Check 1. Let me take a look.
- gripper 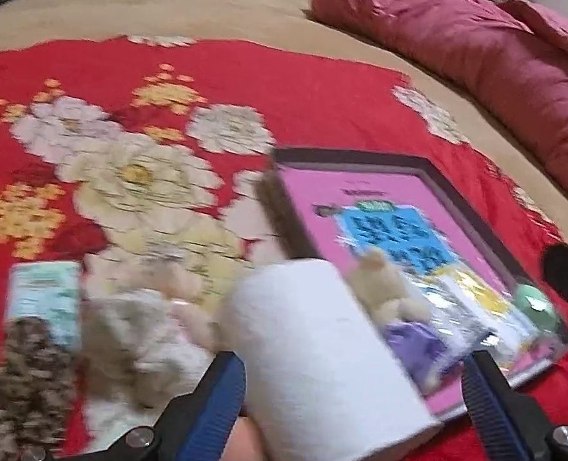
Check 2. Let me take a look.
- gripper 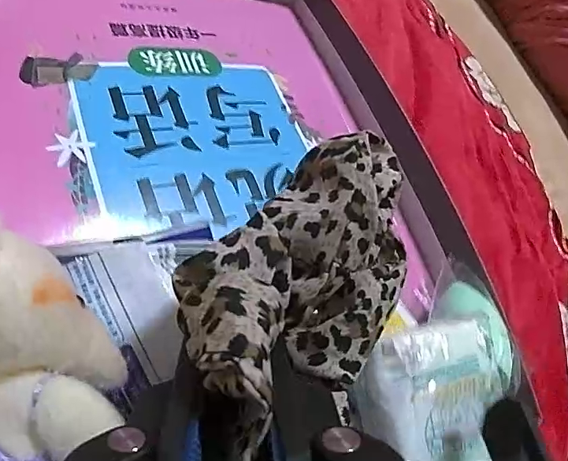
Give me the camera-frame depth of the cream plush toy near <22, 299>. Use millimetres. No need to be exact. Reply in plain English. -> Along the camera's viewing axis, the cream plush toy near <22, 299> is 90 millimeters out.
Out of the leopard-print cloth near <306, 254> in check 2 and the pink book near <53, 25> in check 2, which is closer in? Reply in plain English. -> For the leopard-print cloth near <306, 254> in check 2 versus the pink book near <53, 25> in check 2, closer to the camera is the leopard-print cloth.
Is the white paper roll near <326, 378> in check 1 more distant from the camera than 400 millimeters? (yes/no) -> no
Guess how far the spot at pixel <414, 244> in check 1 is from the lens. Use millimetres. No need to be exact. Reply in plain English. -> From where the picture was taken, the spot at pixel <414, 244> in check 1 is about 391 millimeters away.
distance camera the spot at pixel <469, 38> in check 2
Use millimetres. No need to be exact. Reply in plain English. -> In camera coordinates, the spot at pixel <469, 38> in check 2 has a depth of 479 millimeters.
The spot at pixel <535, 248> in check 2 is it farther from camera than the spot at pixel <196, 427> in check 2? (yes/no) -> yes
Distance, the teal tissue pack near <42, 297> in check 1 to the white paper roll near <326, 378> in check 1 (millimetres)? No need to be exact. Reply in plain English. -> The estimated distance from the white paper roll near <326, 378> in check 1 to the teal tissue pack near <42, 297> in check 1 is 188 millimeters.
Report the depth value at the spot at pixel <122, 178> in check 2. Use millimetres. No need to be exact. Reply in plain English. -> The camera depth at the spot at pixel <122, 178> in check 2 is 184 millimeters.
